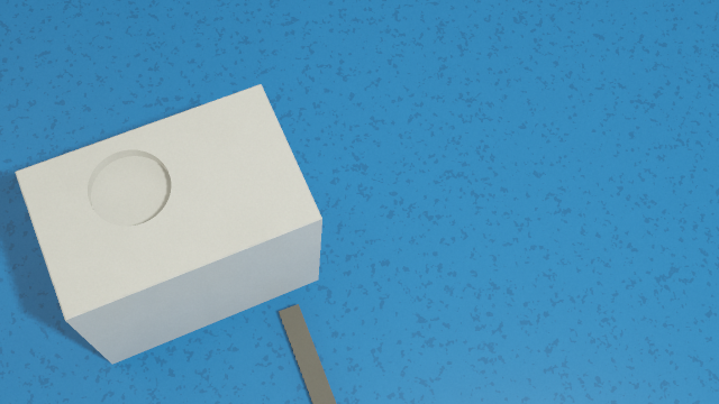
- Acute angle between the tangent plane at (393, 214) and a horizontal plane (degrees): 0
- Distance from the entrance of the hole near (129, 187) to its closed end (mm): 5
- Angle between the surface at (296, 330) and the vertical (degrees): 90
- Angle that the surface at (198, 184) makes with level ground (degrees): 0
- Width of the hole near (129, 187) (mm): 27
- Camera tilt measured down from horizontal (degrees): 69
